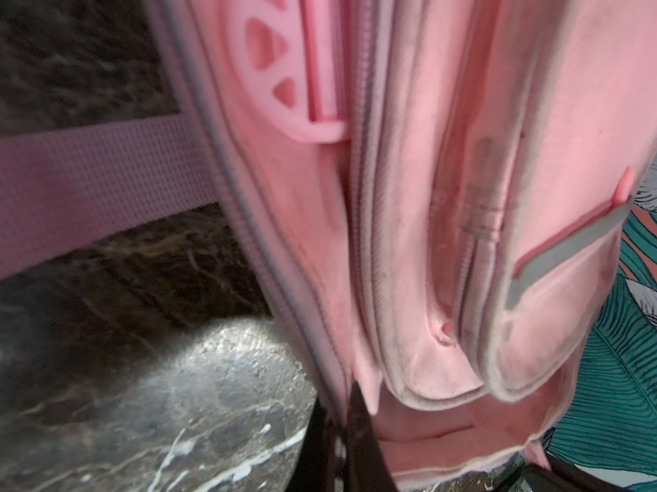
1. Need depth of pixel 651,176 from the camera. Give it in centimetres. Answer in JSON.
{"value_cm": 55.9}
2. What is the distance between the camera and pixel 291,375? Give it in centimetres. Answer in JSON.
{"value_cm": 13.1}
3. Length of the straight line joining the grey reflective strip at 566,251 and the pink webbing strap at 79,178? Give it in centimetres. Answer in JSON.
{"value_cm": 15.6}
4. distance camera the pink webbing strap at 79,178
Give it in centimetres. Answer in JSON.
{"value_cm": 7.0}
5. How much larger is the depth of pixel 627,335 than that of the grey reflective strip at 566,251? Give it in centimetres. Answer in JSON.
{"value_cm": 46.2}
